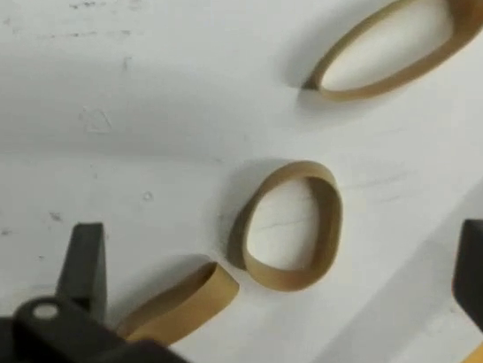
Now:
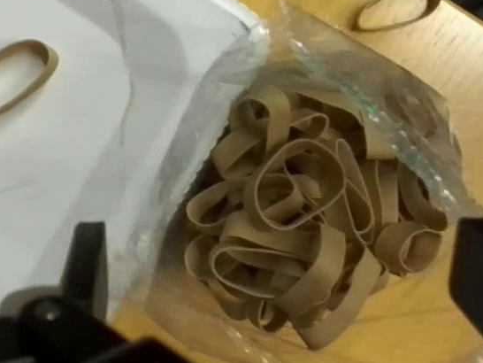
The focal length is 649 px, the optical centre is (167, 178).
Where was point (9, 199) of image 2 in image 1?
[368, 198]
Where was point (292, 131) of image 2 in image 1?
out of view
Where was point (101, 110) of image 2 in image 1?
out of view
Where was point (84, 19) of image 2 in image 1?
out of view
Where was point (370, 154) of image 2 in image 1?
out of view
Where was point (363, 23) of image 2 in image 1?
out of view
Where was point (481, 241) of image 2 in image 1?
on the gripper
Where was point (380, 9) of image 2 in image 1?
out of view
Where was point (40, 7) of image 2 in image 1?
out of view
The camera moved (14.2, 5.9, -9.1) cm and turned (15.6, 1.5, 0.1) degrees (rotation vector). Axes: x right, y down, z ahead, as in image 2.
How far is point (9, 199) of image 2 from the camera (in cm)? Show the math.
Same point in image 1: (368, 198)
Lens distortion: small
With the camera's turn undone = (368, 198) rotated by (-15.6, -1.5, -0.1) degrees = (359, 380)
Disparity in x = 359 − 9 = 350 px
Pixels from centre = 359 − 167 = 192 px
Depth = (focal length × move right − pixels from centre × move ahead) / disparity = (649 × 14.2 − 192 × (-9.1)) / 350 = (9215.8 − (-1747.2)) / 350 = 10963 / 350 = 31.3 cm
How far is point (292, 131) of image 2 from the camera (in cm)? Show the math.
Same point in image 1: out of view, so can't triangulate
Depth ≈ 30.3 cm
